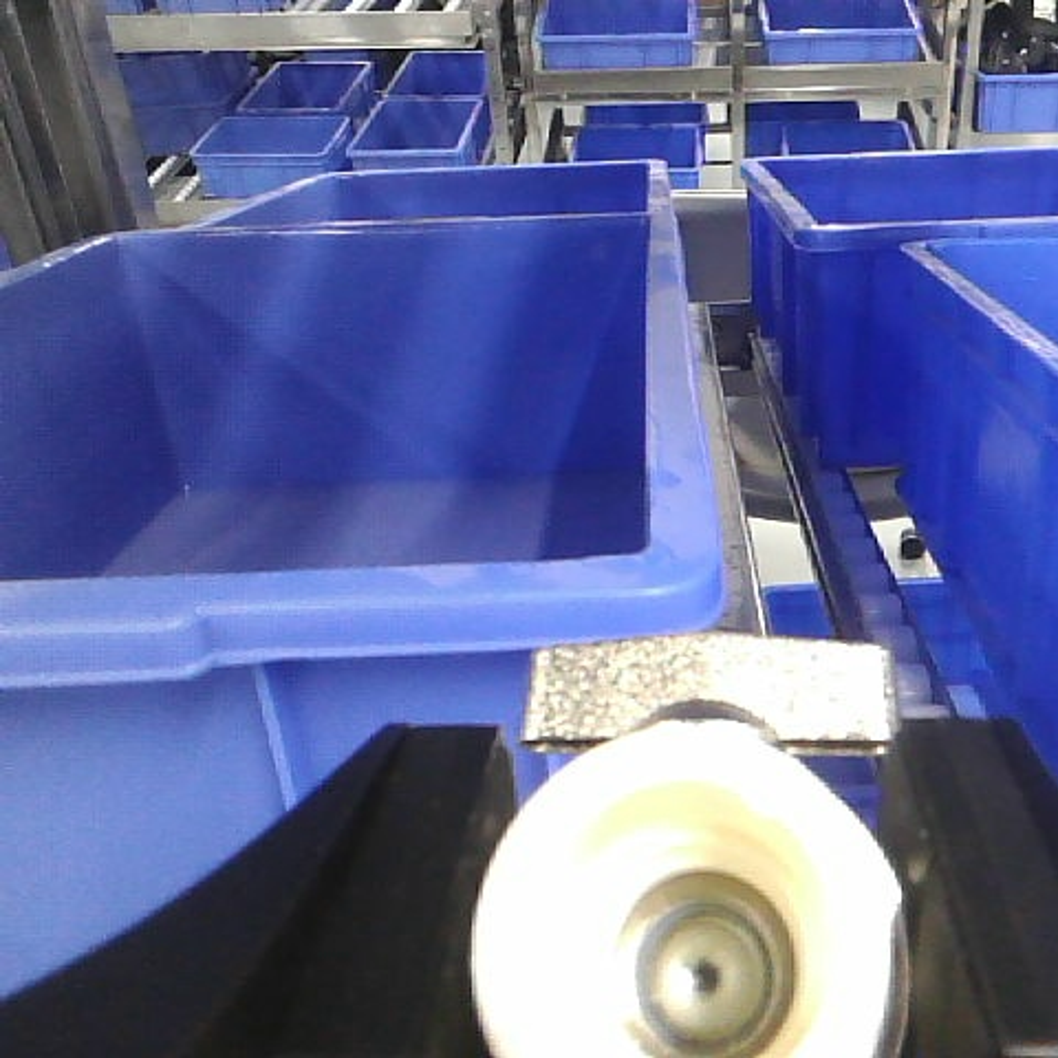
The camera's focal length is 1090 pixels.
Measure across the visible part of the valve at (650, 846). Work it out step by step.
Real size ≈ 3.3 cm
Endpoints: (499, 846), (880, 846)
Apparent size = 880 - 499 = 381 px
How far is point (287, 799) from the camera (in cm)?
27.0
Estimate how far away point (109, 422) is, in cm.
62.4
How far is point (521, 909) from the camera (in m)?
0.090
